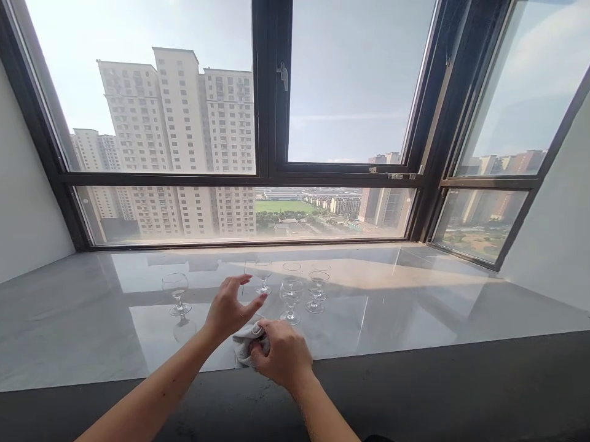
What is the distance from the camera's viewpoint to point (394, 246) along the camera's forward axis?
1.18m

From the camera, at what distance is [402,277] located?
0.75 m

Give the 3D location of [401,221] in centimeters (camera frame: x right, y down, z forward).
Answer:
(65.2, 0.7, 125.2)

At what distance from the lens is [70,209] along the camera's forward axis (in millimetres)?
782

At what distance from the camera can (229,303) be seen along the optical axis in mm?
336

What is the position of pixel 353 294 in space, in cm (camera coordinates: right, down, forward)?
(17.9, 30.5, 61.2)

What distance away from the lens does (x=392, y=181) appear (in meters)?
1.06

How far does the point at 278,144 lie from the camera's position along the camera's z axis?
2.787 feet

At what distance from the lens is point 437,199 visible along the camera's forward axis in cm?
108.3

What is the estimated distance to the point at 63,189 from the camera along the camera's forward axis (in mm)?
744

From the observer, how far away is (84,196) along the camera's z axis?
812mm

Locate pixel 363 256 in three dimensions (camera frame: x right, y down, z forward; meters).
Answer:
(0.356, 0.249, 1.048)
